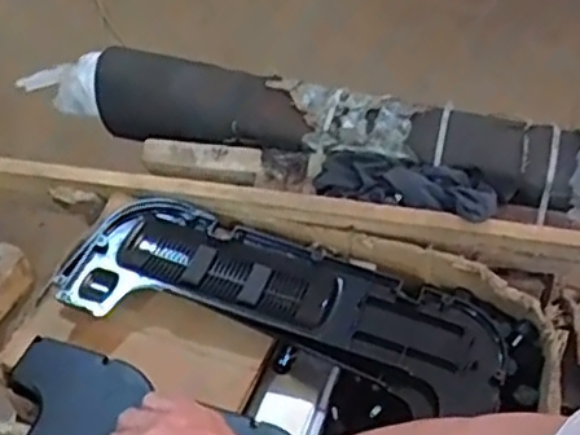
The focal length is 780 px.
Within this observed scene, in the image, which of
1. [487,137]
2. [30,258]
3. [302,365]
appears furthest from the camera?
[30,258]

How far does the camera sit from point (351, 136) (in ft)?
3.39

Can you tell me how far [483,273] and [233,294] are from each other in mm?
294

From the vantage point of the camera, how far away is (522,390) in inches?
33.58

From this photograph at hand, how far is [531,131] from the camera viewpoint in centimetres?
99.0

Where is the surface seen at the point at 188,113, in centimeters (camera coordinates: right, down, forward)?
(-14.3, -14.8, 113.1)

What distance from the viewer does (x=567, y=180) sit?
0.96 m

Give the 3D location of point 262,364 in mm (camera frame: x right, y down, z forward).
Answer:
(-31, 163, 870)

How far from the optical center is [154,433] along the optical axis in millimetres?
655

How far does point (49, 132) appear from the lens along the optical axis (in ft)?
7.04

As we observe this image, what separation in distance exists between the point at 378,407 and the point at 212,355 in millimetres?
196

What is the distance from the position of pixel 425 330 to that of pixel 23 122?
5.210 feet

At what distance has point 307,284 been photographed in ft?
3.02

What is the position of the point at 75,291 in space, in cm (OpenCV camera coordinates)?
(-23.4, 8.2, 88.1)

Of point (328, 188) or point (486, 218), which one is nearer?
point (486, 218)

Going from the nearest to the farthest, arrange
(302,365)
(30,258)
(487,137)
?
(302,365) → (487,137) → (30,258)

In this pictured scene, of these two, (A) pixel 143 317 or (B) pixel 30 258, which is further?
(B) pixel 30 258

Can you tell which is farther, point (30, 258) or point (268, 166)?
point (30, 258)

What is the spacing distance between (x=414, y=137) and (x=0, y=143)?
5.059 feet

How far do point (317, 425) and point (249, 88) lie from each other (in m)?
0.46

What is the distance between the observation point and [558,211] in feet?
3.17

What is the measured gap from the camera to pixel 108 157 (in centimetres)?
209.7

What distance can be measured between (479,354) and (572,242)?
172 mm
